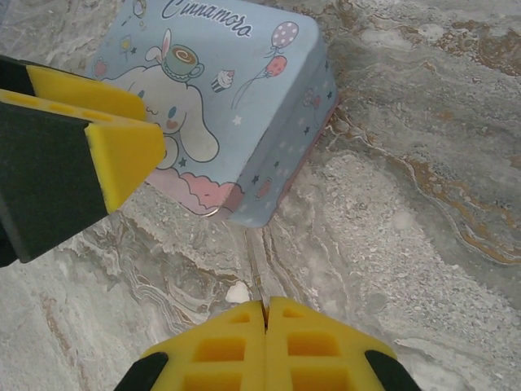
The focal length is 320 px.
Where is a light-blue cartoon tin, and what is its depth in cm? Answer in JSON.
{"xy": [232, 75], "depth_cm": 18.9}
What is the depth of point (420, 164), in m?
0.207
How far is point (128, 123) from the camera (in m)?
0.127
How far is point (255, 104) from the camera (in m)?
0.177
